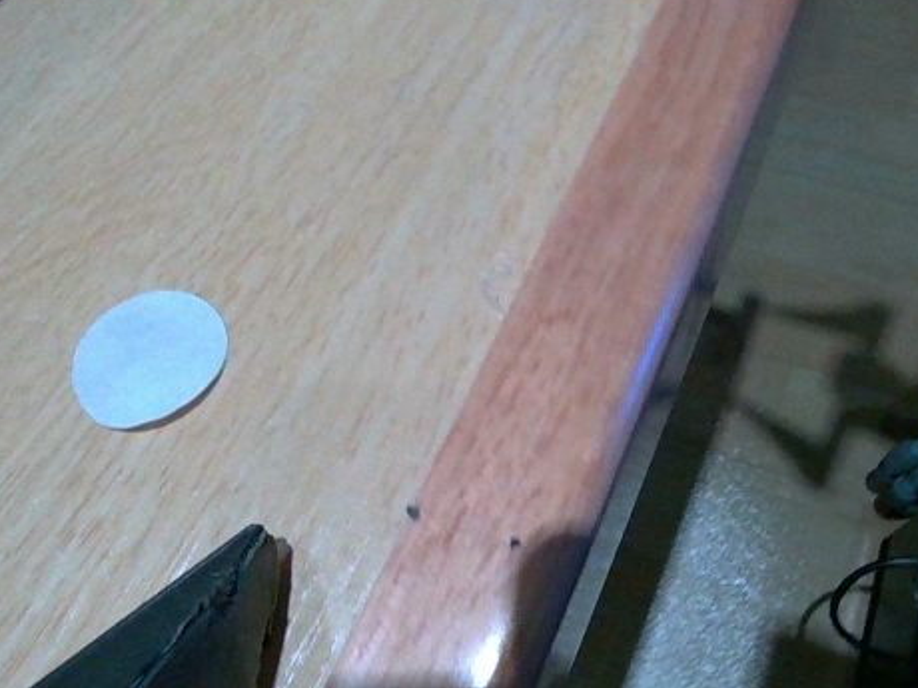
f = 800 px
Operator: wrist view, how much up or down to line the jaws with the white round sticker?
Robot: Looks like 1.2 centimeters up.
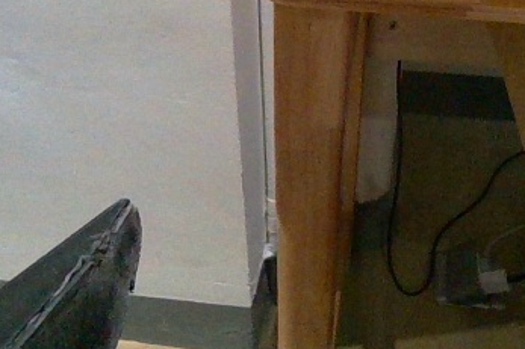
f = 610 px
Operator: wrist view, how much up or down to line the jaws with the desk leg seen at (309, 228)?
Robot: Looks like 18.9 centimeters down.
